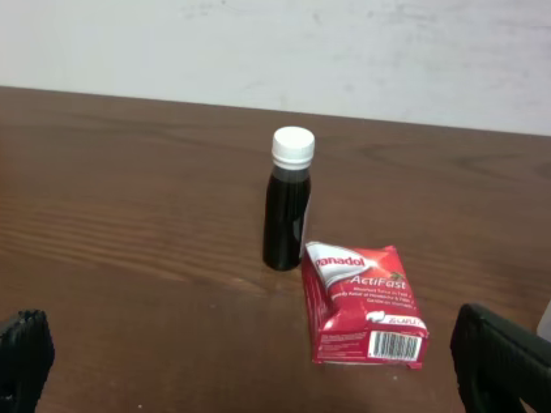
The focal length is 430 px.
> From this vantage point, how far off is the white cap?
About 0.297 meters
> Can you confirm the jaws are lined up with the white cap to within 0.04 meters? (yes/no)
No
